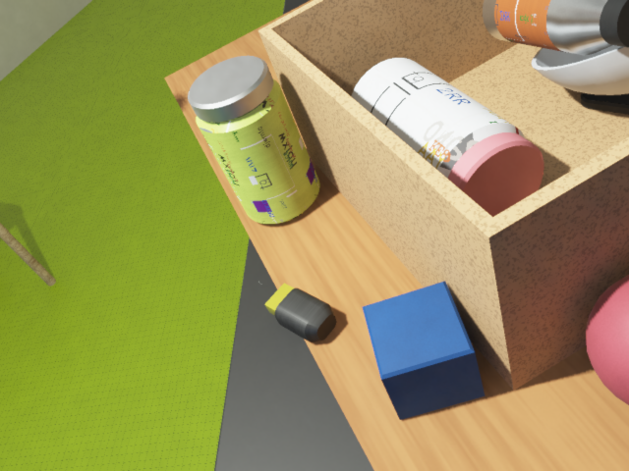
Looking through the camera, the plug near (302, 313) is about 14 in away.
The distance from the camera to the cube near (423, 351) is 11 in.
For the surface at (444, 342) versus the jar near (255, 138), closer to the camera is the surface at (444, 342).
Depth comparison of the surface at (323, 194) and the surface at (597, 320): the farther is the surface at (323, 194).
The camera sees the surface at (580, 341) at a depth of 12 in.
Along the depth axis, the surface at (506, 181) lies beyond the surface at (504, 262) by 4 in.
